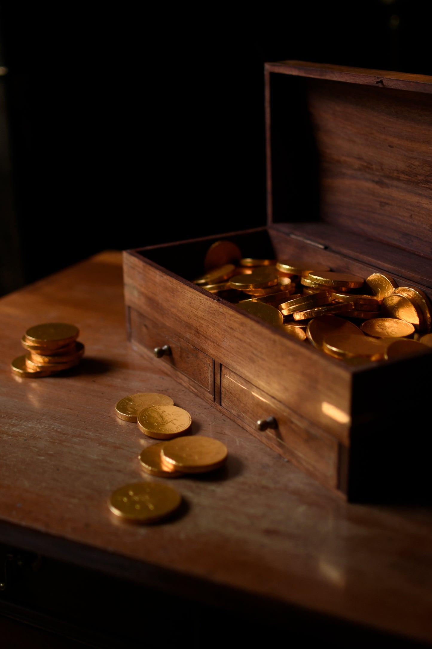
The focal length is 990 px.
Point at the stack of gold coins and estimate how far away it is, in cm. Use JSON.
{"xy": [48, 350], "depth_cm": 66.6}
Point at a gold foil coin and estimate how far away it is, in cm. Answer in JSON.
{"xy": [144, 501], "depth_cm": 51.2}
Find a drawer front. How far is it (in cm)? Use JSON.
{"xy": [287, 430], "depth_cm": 54.5}
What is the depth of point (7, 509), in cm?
51.4
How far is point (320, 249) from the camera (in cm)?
71.3
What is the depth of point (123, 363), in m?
0.69
